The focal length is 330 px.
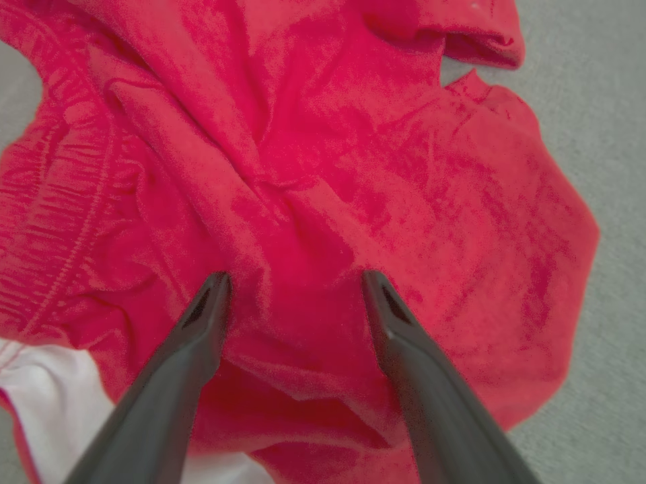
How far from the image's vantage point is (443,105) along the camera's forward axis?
0.172 m

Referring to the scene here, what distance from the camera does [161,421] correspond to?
0.188 feet

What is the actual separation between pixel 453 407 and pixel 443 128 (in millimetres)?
139

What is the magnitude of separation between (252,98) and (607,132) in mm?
222

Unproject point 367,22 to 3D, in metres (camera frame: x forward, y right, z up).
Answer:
(0.175, 0.023, 0.114)

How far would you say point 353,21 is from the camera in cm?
17.3

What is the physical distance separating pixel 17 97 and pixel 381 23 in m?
0.173

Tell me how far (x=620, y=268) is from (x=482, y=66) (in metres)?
0.138

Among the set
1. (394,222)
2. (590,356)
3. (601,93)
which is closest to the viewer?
(394,222)

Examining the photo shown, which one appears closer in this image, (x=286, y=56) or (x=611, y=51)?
(x=286, y=56)

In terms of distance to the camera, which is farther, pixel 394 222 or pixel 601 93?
pixel 601 93

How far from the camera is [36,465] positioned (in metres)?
0.094

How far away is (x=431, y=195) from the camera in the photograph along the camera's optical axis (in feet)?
0.499

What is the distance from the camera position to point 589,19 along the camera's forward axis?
0.868ft

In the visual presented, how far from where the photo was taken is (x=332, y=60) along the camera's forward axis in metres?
0.164

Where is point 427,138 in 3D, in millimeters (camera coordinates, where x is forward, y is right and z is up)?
(162, 49, 49)

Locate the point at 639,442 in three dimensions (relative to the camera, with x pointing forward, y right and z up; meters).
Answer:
(0.161, 0.159, -0.100)

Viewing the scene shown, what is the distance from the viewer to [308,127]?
0.501 feet

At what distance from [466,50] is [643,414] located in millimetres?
216

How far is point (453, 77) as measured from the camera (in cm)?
19.3

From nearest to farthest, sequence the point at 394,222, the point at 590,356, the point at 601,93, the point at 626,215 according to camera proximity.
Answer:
the point at 394,222, the point at 590,356, the point at 626,215, the point at 601,93

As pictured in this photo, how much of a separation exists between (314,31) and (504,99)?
0.113 meters

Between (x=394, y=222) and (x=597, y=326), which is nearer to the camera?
(x=394, y=222)
